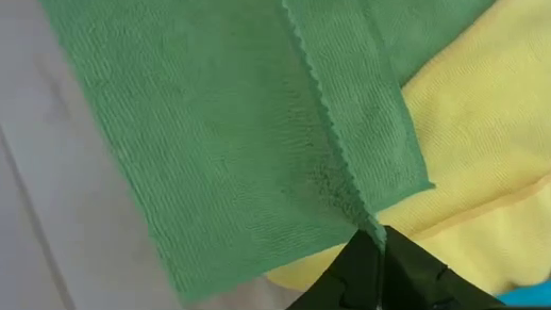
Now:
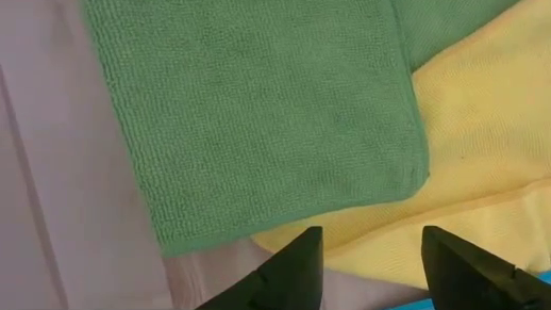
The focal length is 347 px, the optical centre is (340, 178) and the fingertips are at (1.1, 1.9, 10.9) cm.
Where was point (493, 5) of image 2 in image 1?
[474, 7]
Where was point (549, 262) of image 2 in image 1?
out of view
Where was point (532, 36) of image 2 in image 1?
[520, 29]
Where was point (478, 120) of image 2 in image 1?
[476, 122]
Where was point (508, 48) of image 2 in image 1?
[498, 45]
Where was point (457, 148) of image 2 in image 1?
[460, 154]
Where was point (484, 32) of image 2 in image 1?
[470, 34]
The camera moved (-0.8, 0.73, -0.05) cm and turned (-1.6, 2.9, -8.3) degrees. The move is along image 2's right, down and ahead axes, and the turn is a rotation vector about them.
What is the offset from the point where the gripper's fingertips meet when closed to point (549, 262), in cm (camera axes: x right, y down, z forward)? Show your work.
In image 1: out of view, so can't triangulate
Estimated depth ≈ 23.3 cm
Right of the camera ≈ 14.2 cm
Down from the camera ≈ 5.7 cm
Offset = (right, down, depth) − fingertips = (14.2, 5.7, 23.3) − (1.1, 1.9, 10.9) = (13.1, 3.8, 12.4) cm
Would closing now pinch that exact spot? no
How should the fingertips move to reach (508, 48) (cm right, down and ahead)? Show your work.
In image 1: (498, 45)
Lens distortion: small
With the camera's turn undone = (498, 45) rotated by (1.6, -2.9, 8.3) degrees = (497, 60)
Shift in y = 60 − 48 = 12 px
Pixels from centre = 60 − 178 = -118 px
Depth = (focal length × move down − pixels from centre × move ahead) ÷ shift = (347 × 0.73 − (-118) × (-0.05)) ÷ 12 = (253.31 − 5.9) ÷ 12 = 247.41 ÷ 12 = 20.6 cm
Right of the camera ≈ 10.1 cm
Down from the camera ≈ -7.8 cm
Offset = (right, down, depth) − fingertips = (10.1, -7.8, 20.6) − (1.1, 1.9, 10.9) = (9.0, -9.7, 9.7) cm
Would closing now pinch that exact spot? no
